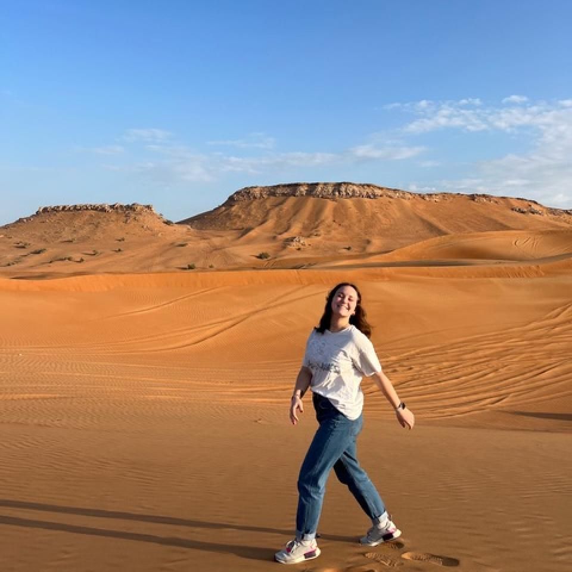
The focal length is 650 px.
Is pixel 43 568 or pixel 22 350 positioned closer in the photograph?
pixel 43 568

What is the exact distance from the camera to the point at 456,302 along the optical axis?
24.9 m

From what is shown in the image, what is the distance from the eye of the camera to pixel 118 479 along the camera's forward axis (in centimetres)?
608

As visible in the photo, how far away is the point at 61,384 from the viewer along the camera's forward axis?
13352 millimetres

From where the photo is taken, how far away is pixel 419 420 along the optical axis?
11.4 m

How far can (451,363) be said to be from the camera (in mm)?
16547

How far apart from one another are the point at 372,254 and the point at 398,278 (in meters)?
21.4

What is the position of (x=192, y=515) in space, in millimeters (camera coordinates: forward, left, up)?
(4918, 703, -1732)

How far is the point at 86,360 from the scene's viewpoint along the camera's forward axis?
17.3 m

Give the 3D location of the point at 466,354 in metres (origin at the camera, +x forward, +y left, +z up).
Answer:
(17.52, -4.84, -1.85)

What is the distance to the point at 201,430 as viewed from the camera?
919 cm

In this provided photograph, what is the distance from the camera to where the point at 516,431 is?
10117mm

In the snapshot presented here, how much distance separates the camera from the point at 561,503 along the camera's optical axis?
5.29m

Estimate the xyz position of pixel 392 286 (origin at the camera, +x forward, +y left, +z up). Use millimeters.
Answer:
(27453, -4478, -13)

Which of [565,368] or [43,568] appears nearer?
[43,568]

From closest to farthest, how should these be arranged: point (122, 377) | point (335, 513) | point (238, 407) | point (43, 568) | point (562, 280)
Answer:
1. point (43, 568)
2. point (335, 513)
3. point (238, 407)
4. point (122, 377)
5. point (562, 280)

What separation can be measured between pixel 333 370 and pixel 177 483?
260cm

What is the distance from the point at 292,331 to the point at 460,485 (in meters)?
15.5

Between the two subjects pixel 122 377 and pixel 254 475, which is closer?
pixel 254 475

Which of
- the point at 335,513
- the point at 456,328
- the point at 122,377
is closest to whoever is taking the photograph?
the point at 335,513

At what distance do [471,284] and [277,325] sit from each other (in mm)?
10246

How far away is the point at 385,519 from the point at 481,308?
68.6 feet

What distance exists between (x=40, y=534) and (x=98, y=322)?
19.1 meters
